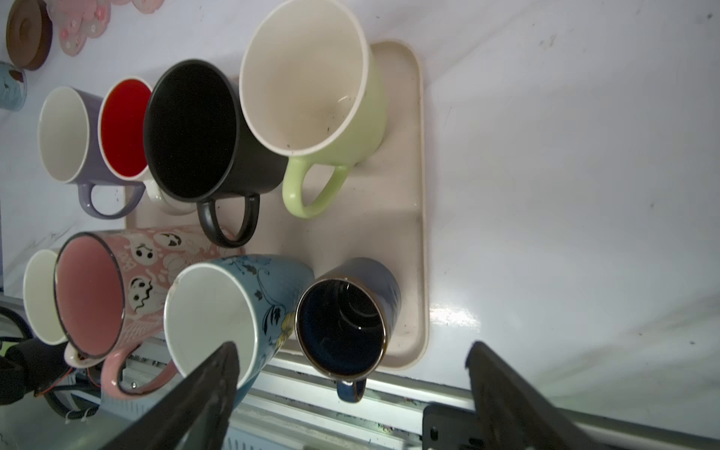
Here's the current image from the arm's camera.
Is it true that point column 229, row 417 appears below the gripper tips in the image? Yes.
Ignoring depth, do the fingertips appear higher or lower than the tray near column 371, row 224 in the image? Lower.
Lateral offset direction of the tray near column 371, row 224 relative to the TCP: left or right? Right.
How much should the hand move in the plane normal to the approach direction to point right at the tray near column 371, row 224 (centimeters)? 2.2 centimeters to the right; 2.7 centimeters down.
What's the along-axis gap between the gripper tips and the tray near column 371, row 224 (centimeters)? 14.4 centimeters.
